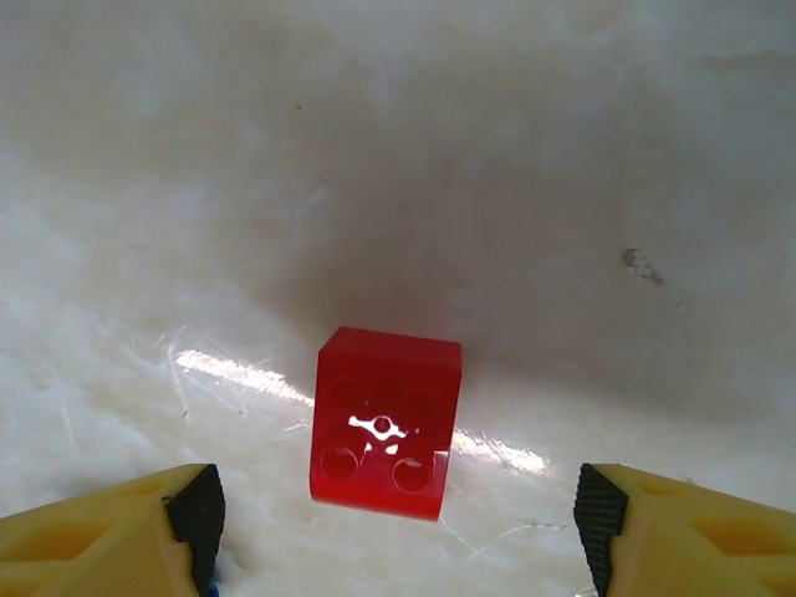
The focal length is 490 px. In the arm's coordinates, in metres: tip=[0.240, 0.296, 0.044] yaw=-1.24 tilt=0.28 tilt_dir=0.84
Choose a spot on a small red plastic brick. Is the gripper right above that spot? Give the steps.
Small red plastic brick: at (386, 423)
Spot straight below the gripper: (410, 448)
Offset right in the image ≈ -0.006 m
Offset up in the image ≈ 0.005 m
Image right, in the arm's axes = (cos(yaw), sin(yaw)) = (cos(-1.24), sin(-1.24)) = (0.325, -0.946)
Image up, in the arm's axes = (-sin(yaw), cos(yaw)) = (0.946, 0.325)
Move = offset right · image right + offset up · image up = -0.006 · (0.325, -0.946) + 0.005 · (0.946, 0.325) = (0.003, 0.007) m
New position = tip + move = (0.240, 0.296) + (0.003, 0.007) = (0.243, 0.303) m
Length of the move = √(0.003² + 0.007²) = 0.008 m
Lined up (within 0.02 m)? 0.008 < 0.02, so yes
